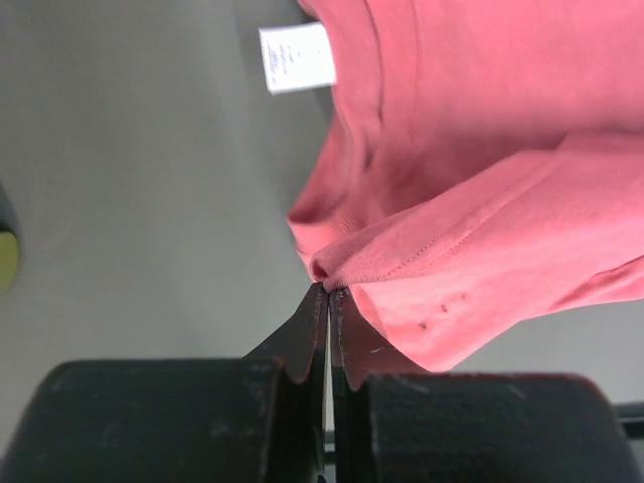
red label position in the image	Not in the image
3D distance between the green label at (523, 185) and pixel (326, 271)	Not in the image
